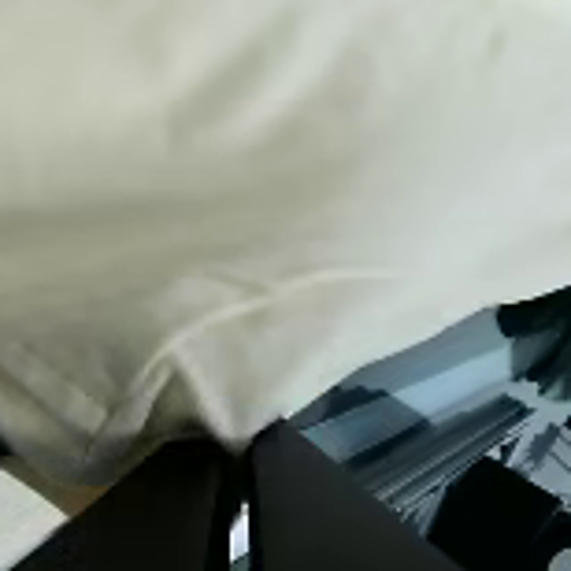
Operator: Check whether the distance from the camera to the spot at pixel [350, 391] is below 40 centimeters.
Robot: no
Operator: Estimate the camera's range to the spot at pixel [394, 461]. Reply in plain English.
Robot: In camera coordinates, the spot at pixel [394, 461] has a depth of 61.2 centimeters.
Operator: The spot at pixel [561, 294] or the spot at pixel [402, 502]: which one is nearer the camera? Reply in plain English.
Robot: Depth-wise, of the spot at pixel [561, 294] and the spot at pixel [402, 502], the nearer is the spot at pixel [402, 502].
Operator: The spot at pixel [502, 406] vs the spot at pixel [409, 446], which is nearer the lens? Reply in plain English.
Robot: Depth-wise, of the spot at pixel [502, 406] and the spot at pixel [409, 446], the nearer is the spot at pixel [409, 446].
